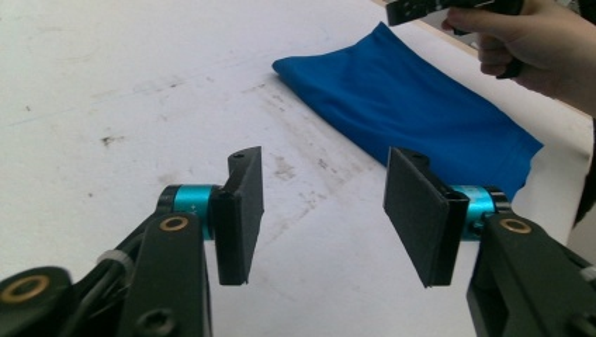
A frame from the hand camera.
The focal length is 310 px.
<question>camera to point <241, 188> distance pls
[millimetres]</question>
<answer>It's roughly 82 millimetres from the lens.</answer>
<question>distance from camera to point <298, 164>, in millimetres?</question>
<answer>Close to 222 millimetres.</answer>
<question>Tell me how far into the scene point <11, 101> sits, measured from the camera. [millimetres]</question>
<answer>Estimated at 201 millimetres.</answer>
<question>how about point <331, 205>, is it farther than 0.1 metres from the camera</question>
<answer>Yes</answer>
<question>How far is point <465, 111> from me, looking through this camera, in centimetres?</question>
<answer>Close to 32.9 centimetres.</answer>
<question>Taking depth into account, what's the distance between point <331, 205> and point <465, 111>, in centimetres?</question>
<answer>approx 22.0 centimetres</answer>
